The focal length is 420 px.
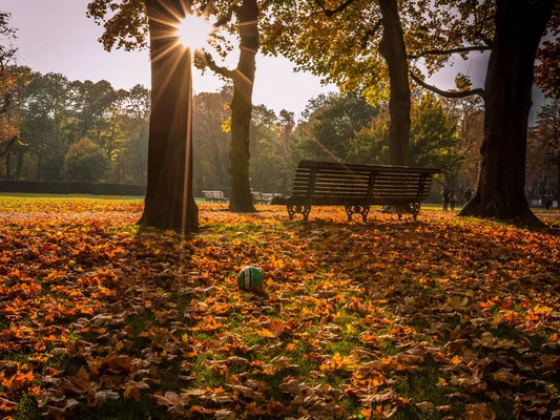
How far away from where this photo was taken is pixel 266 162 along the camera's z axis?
5630cm

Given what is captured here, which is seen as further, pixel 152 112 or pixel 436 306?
pixel 152 112

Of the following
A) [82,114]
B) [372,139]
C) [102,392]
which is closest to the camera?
[102,392]

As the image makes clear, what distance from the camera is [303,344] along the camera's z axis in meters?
3.60

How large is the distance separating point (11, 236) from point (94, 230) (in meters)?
1.37

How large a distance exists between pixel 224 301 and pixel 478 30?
19.2 metres

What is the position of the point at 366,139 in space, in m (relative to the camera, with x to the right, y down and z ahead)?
(8.11, -6.68, 39.66)

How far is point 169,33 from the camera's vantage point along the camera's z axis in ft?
28.7

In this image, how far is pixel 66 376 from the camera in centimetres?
286

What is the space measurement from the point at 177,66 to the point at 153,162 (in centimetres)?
207

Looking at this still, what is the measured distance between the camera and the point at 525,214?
11326 millimetres

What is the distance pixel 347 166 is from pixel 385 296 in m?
5.05

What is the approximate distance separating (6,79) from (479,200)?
3783 centimetres

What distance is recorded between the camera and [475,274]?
6.03 meters

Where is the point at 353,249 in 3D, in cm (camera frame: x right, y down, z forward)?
(126, 68, 723)

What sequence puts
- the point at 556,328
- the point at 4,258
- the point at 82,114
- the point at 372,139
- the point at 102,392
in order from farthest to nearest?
the point at 82,114, the point at 372,139, the point at 4,258, the point at 556,328, the point at 102,392

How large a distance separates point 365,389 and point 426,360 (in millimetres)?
798

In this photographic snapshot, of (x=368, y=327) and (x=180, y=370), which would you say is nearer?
(x=180, y=370)

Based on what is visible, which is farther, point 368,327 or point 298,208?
point 298,208

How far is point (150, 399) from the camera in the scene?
2.67 m

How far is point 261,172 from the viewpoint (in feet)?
185

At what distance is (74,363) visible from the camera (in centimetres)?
307

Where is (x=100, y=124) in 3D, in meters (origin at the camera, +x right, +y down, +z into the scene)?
(-29.99, -14.29, 69.79)
